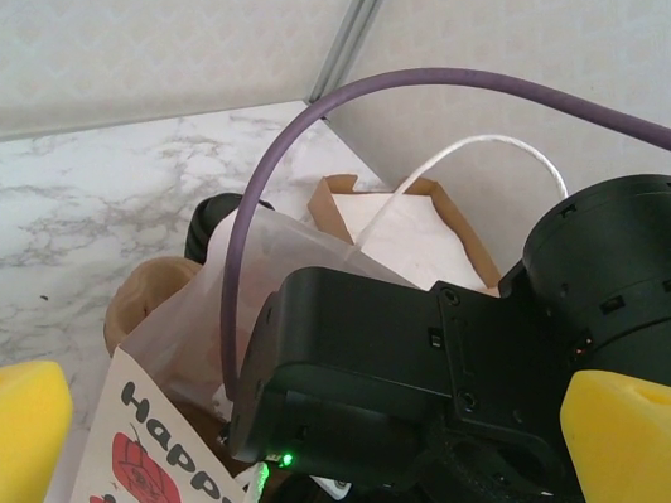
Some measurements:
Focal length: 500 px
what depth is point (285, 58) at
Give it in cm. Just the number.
79.7
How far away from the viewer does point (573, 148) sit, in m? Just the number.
0.674
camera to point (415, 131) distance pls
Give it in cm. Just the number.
83.3
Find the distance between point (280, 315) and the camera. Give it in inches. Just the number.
5.9
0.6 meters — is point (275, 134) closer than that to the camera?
No.
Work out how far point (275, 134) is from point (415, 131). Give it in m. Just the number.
0.237
